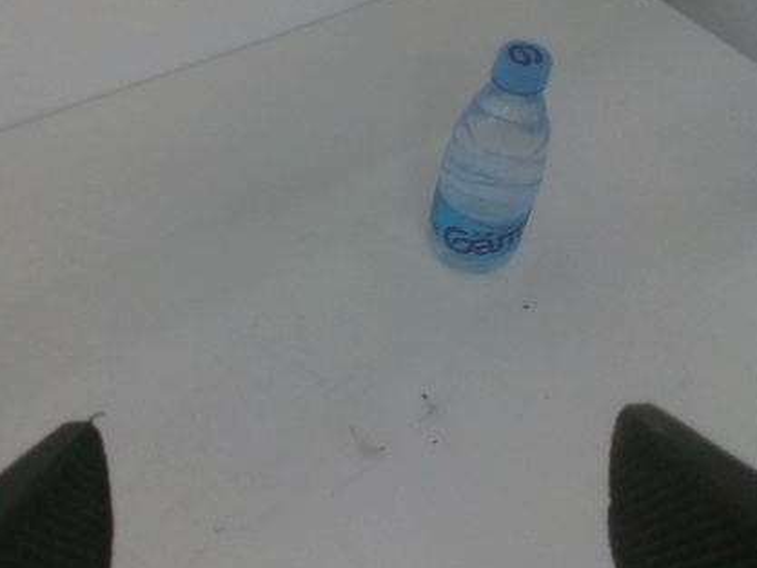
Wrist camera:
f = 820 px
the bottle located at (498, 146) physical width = 2.3 in
